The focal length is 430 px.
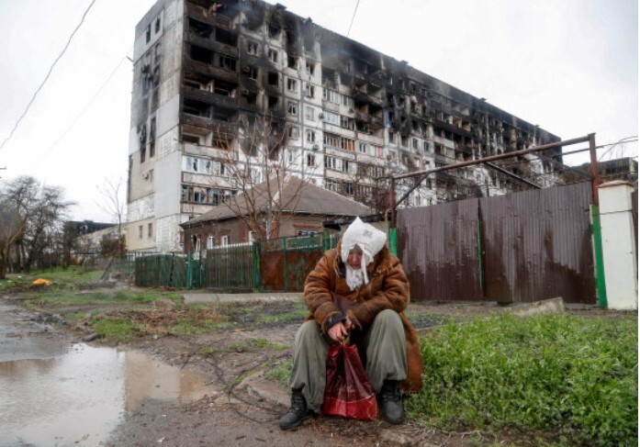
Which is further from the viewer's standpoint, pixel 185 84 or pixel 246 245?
pixel 185 84

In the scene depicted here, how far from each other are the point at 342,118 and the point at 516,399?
2033 inches

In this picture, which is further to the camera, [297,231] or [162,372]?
[297,231]

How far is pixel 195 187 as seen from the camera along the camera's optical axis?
38.7 meters

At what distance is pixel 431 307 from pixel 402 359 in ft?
21.3

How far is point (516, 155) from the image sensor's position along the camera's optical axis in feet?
25.5

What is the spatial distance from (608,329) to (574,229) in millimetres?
3479

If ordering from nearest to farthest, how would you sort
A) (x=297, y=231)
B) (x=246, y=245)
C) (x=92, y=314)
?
(x=92, y=314) < (x=246, y=245) < (x=297, y=231)

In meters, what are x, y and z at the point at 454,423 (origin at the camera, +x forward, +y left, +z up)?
(2.60, -0.80, -1.20)

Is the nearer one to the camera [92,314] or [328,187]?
[92,314]

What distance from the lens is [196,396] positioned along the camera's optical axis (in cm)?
361

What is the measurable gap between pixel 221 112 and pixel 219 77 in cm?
326

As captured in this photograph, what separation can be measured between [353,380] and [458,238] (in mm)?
6889

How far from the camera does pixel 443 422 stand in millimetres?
2619

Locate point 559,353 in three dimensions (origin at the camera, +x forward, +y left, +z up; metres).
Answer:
(3.12, -1.73, -0.94)

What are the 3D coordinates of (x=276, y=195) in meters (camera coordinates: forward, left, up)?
(25.50, 2.54, 1.62)

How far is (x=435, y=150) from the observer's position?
6256 centimetres

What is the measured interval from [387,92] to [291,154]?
62.5 feet

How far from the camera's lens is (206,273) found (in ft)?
57.8

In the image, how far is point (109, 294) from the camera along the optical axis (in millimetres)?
14836

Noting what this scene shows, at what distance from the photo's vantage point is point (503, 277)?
843 cm

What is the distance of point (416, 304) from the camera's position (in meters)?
9.66

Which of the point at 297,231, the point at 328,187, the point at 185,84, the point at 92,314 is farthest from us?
the point at 328,187
